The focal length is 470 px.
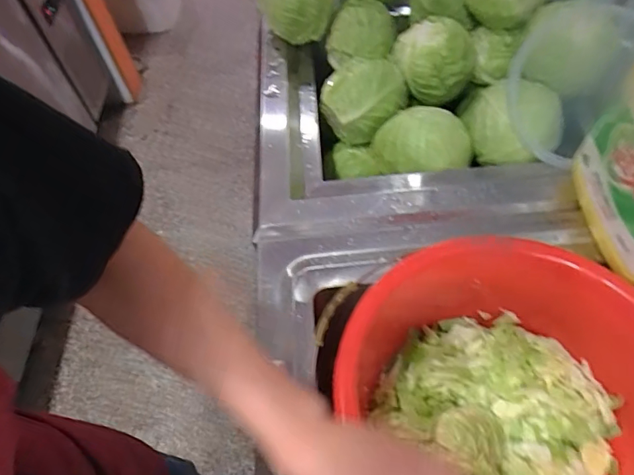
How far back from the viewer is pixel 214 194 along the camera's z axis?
1.677 m

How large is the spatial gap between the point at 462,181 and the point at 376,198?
12.2 cm

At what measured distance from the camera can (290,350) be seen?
0.543m

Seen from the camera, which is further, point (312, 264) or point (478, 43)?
point (478, 43)

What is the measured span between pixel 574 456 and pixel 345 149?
540mm

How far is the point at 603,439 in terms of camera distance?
0.531 m

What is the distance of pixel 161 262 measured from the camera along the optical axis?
0.354 m

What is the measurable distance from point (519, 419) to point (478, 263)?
203 millimetres

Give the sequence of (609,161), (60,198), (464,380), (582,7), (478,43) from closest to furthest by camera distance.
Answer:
1. (60,198)
2. (609,161)
3. (464,380)
4. (582,7)
5. (478,43)

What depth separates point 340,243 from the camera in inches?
23.77

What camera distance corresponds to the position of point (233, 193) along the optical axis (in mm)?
1643

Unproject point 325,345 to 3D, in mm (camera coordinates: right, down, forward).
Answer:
(10, 123, 533)

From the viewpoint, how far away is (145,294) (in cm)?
34.6

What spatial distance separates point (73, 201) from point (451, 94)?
0.662m

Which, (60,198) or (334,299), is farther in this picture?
(334,299)

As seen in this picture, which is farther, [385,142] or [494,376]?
[385,142]

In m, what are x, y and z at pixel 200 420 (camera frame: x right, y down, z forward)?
(-0.314, 0.493, 1.254)

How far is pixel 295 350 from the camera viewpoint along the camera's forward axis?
0.542 meters

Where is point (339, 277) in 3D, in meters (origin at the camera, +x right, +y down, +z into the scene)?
(0.028, 0.050, 0.576)

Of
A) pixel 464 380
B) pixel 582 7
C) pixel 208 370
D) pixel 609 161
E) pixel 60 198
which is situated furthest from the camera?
pixel 582 7

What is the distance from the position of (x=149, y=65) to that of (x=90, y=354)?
4.318 feet

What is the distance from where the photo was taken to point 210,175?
5.623 feet

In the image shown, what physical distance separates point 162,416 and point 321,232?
92.4cm
